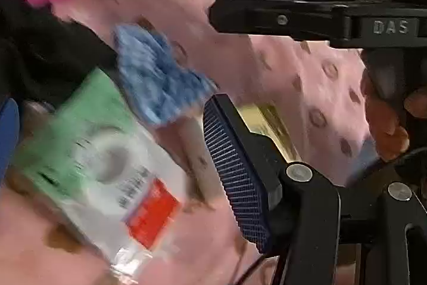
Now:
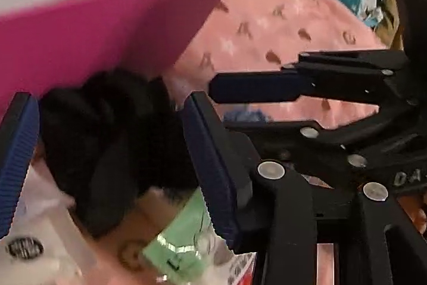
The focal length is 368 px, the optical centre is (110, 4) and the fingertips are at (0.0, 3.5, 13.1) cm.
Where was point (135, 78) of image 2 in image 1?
out of view
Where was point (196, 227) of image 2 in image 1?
[70, 137]
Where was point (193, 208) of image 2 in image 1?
[68, 116]
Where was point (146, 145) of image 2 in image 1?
[23, 61]
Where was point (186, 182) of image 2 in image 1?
[62, 92]
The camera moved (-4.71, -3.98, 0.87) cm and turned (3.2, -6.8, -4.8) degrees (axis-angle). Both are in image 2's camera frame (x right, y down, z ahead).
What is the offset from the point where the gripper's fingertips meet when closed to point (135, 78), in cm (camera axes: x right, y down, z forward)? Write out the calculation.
Same point in image 1: out of view, so can't triangulate
Depth: about 21.2 cm
Right of the camera = (x - centre x) * depth / focal length = (135 - 110) * 21.2 / 368 = 1.4 cm
Down from the camera = (y - centre y) * depth / focal length = (78 - 4) * 21.2 / 368 = 4.3 cm
Offset = (right, down, depth) - fingertips = (1.4, 4.3, 21.2) - (0.0, 3.5, 13.1) = (1.4, 0.8, 8.1) cm
Would closing now pinch that exact spot? no
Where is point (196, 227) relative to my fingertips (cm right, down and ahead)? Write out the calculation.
Same point in image 1: (70, 137)
Lens distortion: too large to triangulate
Depth: about 15.6 cm
Right of the camera: about 4.3 cm
Down from the camera: about 11.1 cm
Offset = (right, down, depth) - fingertips = (4.3, 11.1, 15.6) - (0.0, 3.5, 13.1) = (4.3, 7.6, 2.5) cm
Would closing now pinch that exact spot? no
